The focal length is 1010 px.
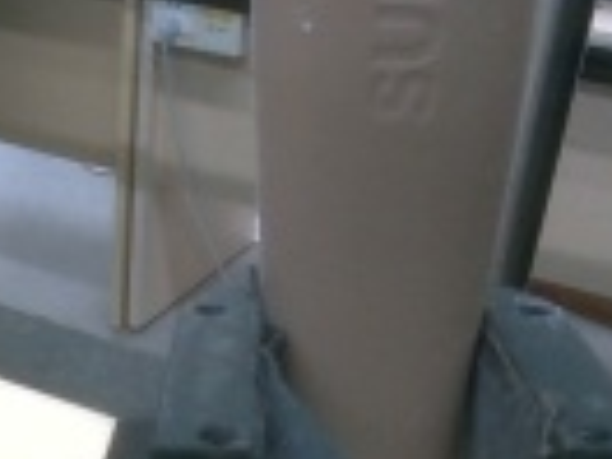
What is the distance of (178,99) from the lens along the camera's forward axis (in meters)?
1.64

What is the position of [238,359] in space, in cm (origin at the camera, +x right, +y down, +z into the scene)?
(-0.6, 1.1, 8.7)

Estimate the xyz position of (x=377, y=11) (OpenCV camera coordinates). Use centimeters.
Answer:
(0.6, -1.7, 8.0)

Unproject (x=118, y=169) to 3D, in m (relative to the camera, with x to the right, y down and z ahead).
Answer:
(-0.313, -0.099, 1.682)

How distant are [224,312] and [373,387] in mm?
16

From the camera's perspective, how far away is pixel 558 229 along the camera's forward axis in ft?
4.76

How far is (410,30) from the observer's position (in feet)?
0.26

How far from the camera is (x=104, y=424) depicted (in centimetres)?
57.5

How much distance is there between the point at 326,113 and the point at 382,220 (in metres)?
0.01

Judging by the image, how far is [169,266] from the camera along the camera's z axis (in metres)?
1.76

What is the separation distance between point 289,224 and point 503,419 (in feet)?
0.08

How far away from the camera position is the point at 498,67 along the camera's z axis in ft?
0.27

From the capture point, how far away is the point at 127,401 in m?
1.65

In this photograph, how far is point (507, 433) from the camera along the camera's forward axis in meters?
0.09

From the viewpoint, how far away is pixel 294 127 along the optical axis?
0.08 meters

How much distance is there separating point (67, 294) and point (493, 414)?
1.92 meters

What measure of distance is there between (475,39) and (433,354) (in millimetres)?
28
